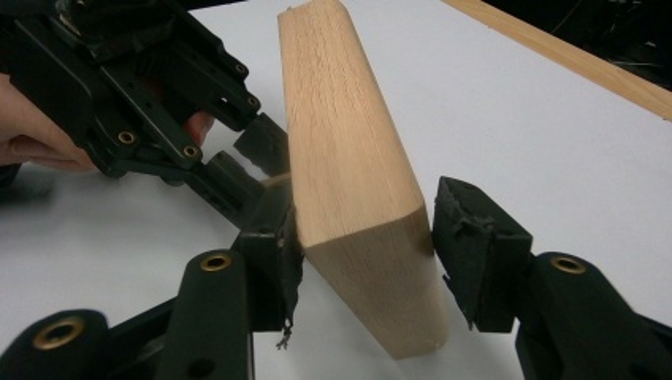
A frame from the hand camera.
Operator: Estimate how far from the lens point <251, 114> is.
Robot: 6.9 in, roughly.
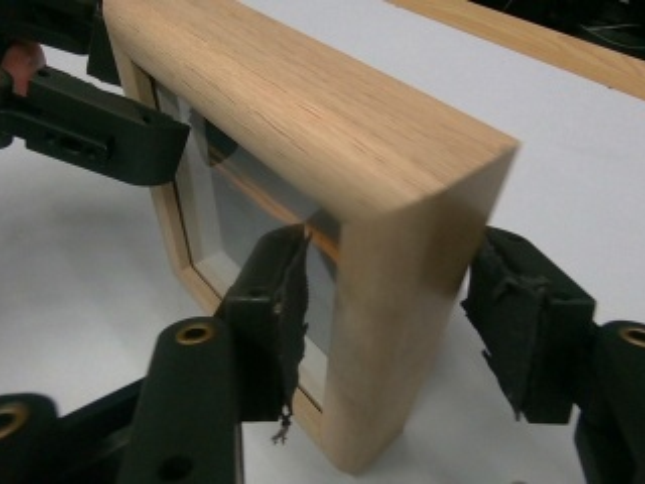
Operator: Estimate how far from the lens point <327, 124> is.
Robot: 2.9 in, roughly.
